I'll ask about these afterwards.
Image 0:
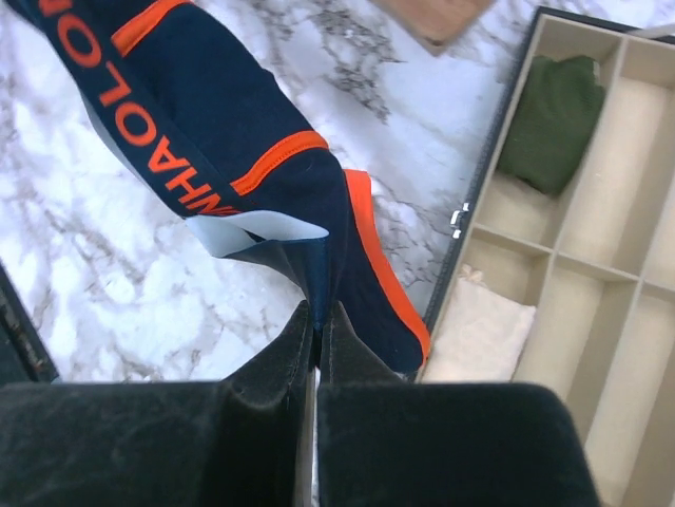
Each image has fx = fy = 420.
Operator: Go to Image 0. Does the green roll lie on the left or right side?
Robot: right
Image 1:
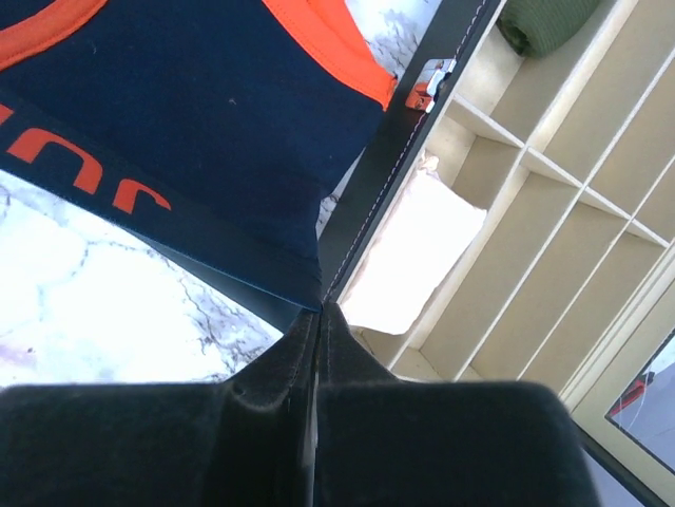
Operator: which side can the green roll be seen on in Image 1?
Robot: right
